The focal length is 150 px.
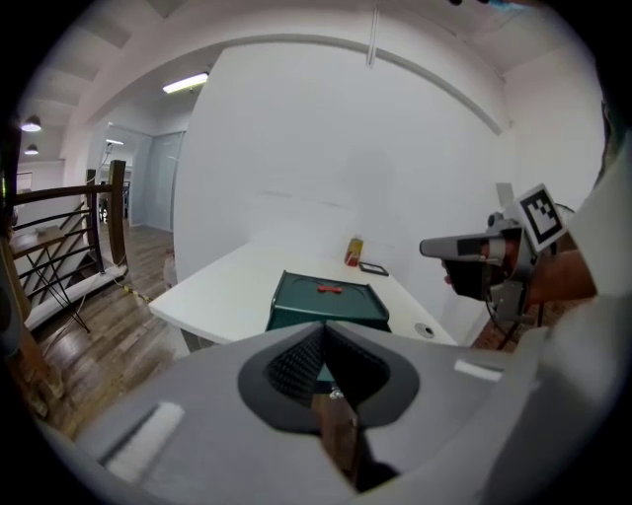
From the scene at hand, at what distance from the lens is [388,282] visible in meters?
0.661

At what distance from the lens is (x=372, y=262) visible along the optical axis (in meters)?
0.829

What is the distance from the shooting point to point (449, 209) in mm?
744

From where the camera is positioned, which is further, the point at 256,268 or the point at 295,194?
the point at 295,194

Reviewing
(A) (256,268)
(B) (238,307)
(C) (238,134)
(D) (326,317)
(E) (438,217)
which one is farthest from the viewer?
(E) (438,217)

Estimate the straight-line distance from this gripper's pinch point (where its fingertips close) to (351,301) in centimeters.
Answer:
24.3

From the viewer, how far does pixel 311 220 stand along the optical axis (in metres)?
0.760

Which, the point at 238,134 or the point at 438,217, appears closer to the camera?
the point at 238,134

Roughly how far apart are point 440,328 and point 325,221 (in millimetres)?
669

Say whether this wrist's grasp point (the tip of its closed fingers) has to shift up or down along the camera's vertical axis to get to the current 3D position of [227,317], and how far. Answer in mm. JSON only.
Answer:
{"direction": "down", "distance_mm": 87}

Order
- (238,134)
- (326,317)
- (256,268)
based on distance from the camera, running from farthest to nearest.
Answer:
(238,134) > (256,268) > (326,317)

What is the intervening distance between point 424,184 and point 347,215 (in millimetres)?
502

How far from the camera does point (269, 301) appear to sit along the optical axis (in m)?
0.370

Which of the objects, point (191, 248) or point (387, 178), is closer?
point (387, 178)

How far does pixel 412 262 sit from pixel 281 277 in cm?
83.2

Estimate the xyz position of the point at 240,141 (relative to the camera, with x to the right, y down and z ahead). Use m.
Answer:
(-0.417, -0.595, 0.636)

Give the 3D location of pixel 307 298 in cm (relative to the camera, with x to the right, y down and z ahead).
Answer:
(-2.3, 10.1, 31.2)

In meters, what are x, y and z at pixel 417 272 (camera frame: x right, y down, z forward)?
(0.639, 0.135, 0.854)

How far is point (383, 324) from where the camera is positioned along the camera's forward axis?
28.2 cm

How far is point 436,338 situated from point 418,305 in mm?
187

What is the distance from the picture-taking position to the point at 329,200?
0.735m

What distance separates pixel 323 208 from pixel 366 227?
254mm

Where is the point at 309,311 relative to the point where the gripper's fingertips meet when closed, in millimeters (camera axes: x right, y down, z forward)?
(-25, 60, 162)

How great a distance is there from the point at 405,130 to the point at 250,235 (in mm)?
1056

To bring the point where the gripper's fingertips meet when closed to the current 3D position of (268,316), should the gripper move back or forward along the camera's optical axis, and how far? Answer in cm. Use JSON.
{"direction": "forward", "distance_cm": 20.9}

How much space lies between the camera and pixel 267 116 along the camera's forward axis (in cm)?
60.4

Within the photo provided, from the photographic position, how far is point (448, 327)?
3.308ft
